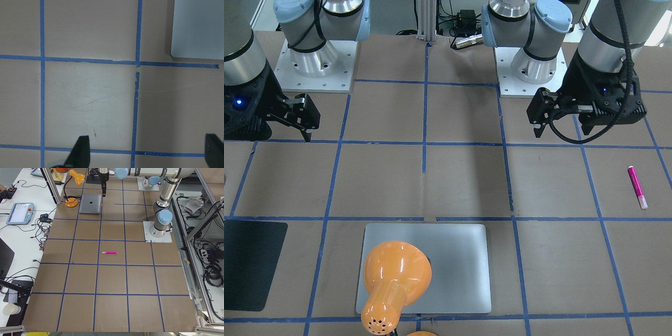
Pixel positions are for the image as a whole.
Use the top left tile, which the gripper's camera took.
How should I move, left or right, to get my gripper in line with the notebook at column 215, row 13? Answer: Right.
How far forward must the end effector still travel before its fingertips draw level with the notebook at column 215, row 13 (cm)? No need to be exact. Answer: 31 centimetres.
